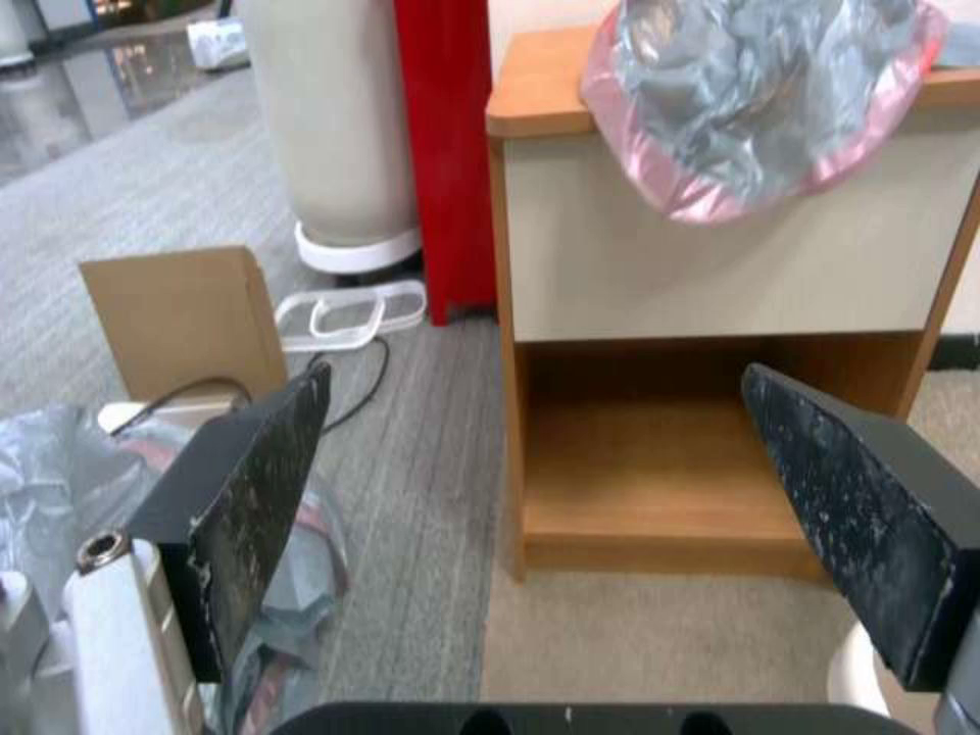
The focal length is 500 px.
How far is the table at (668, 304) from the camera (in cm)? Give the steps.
True size ≈ 38.3 cm
Edges: (502, 302), (948, 308)
Size in pixels = √((948 - 502)² + (308 - 302)²) = 446 px
Distance = focal length · true size / size in pixels = 500 · 38.3 / 446 = 42.9 cm
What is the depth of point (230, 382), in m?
0.92
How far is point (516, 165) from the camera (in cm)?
40.4
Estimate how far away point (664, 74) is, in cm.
34.6
